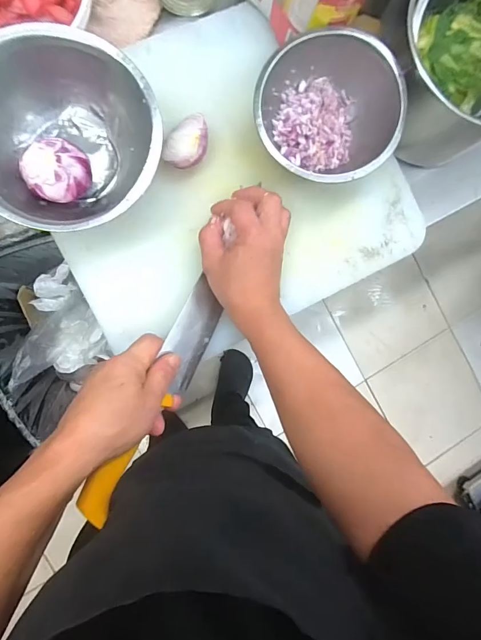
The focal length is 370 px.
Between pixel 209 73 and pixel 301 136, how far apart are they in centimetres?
12.8

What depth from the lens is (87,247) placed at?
383mm

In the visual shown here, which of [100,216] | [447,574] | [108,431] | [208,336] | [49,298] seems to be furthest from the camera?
[49,298]

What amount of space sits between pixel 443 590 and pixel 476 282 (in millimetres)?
1454

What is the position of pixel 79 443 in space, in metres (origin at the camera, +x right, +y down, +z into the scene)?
(-0.122, 0.094, 0.281)

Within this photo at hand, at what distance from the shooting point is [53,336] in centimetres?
78.0

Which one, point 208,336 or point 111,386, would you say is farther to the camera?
point 208,336

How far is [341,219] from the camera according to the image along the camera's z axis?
428 mm

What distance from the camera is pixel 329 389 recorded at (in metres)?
0.311

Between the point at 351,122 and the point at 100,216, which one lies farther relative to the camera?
the point at 351,122

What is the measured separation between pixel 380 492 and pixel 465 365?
4.516 ft

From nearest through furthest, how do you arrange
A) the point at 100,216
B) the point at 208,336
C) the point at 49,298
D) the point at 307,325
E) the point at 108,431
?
the point at 108,431
the point at 100,216
the point at 208,336
the point at 49,298
the point at 307,325

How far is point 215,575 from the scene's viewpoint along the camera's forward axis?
7.37 inches

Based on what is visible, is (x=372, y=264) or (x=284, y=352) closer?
(x=284, y=352)

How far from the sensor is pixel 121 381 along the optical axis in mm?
307

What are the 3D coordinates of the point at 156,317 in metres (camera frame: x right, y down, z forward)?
(-0.090, -0.003, 0.396)

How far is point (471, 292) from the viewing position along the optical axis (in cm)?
143.4

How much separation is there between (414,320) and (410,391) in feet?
0.873

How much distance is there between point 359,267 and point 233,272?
0.165 meters

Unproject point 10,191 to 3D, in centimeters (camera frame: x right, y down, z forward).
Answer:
(-21.8, -12.2, 35.0)

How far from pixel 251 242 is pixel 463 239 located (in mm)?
1340

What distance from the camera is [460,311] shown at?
57.02 inches

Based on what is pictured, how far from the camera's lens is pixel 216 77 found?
1.361 feet
